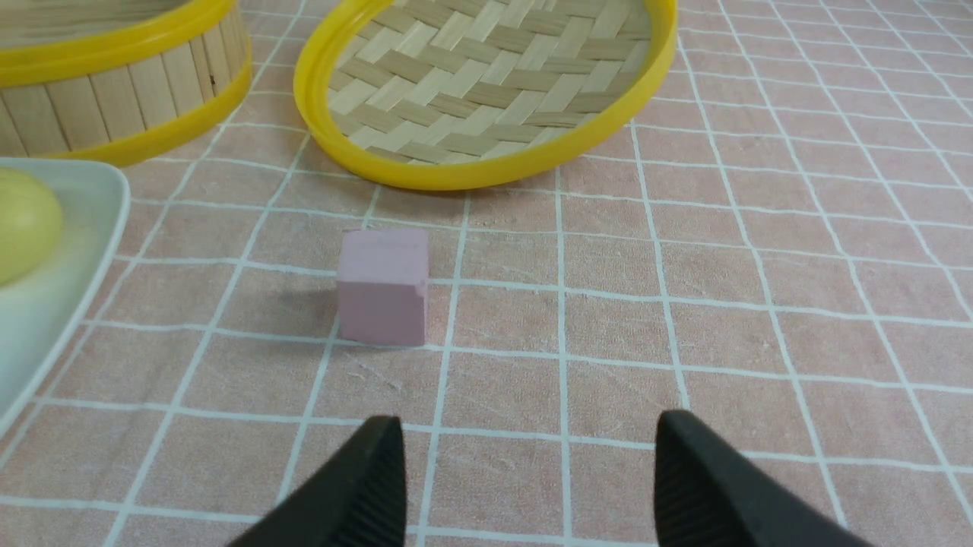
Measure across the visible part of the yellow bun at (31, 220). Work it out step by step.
Physical size ≈ 4.0 cm
Endpoints: (31, 176), (31, 270)
Size in pixels = 270 - 176 = 94 px
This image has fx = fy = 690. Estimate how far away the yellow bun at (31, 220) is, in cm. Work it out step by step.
Distance = focal length · physical size / size in pixels = 690 · 4.0 / 94 = 29.4 cm
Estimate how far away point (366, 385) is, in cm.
27.0
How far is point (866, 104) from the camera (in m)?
0.469
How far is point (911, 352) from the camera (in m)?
0.301
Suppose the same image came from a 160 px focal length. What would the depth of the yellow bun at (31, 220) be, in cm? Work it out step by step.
Distance = focal length · physical size / size in pixels = 160 · 4.0 / 94 = 6.8 cm
